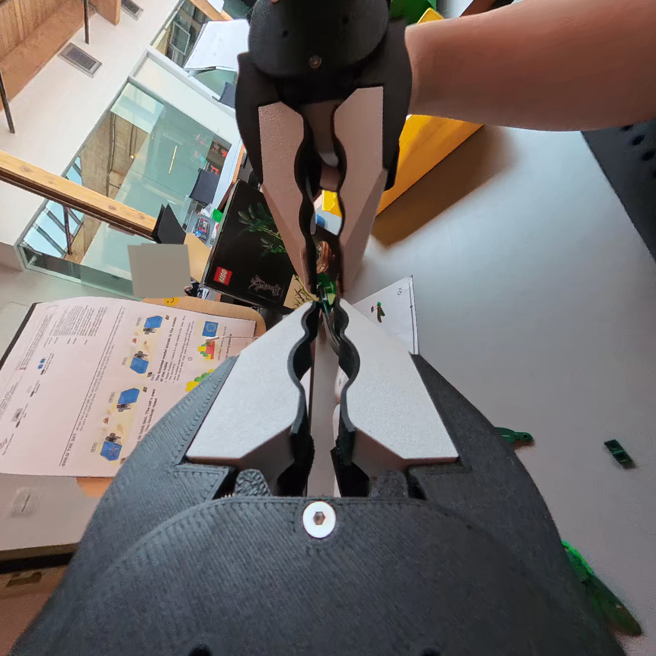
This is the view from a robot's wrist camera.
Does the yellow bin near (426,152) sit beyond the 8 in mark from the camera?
yep
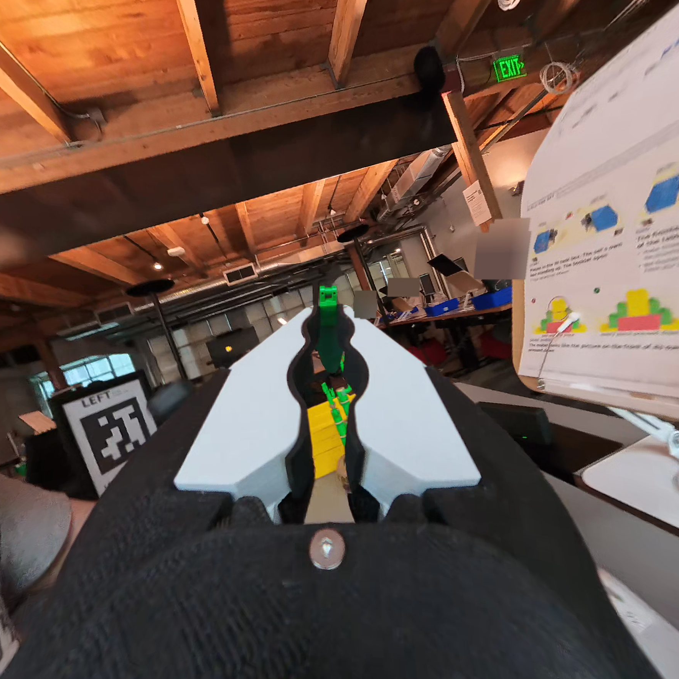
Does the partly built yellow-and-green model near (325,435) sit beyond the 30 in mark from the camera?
nope
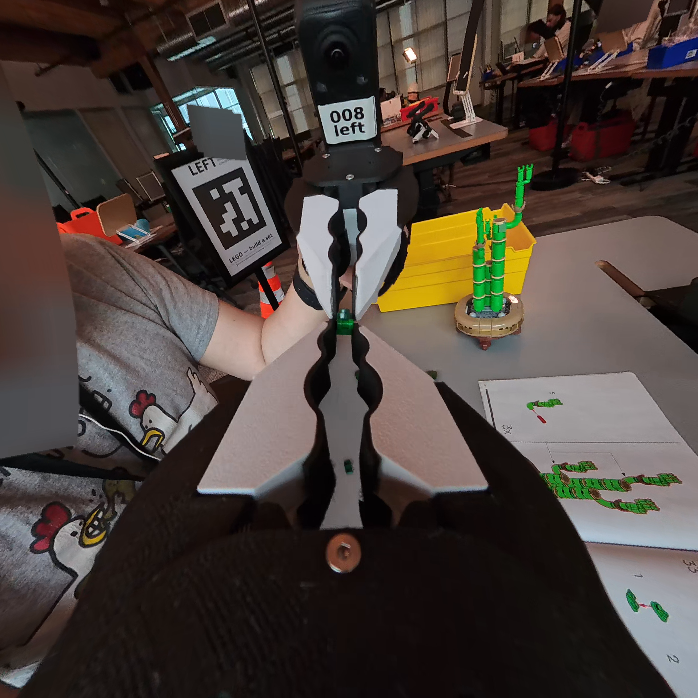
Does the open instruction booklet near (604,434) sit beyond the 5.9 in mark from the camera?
yep
